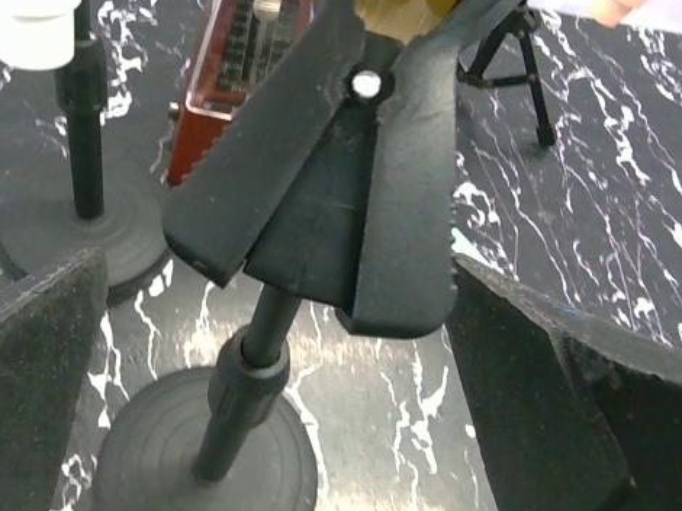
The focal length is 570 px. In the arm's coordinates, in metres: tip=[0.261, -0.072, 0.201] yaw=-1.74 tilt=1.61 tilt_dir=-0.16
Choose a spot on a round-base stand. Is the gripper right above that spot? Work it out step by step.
Round-base stand: at (150, 497)
Spot straight below the gripper: (246, 334)
Offset right in the picture ~ -0.020 m
Offset up in the picture ~ -0.010 m
Picture right, in the arm's axes = (cos(yaw), sin(yaw)) = (cos(-1.74), sin(-1.74)) = (-0.168, -0.986)
Picture up, in the arm's axes = (-sin(yaw), cos(yaw)) = (0.986, -0.168)
Move = offset right * picture right + offset up * picture up = -0.020 * (-0.168, -0.986) + (-0.010) * (0.986, -0.168) = (-0.007, 0.021) m
New position = tip + move = (0.261, -0.072) + (-0.007, 0.021) = (0.254, -0.051) m
Length of the move = sqrt((-0.007)**2 + 0.021**2) = 0.022 m
Lined up (within 0.02 m)? 0.022 >= 0.02, so no
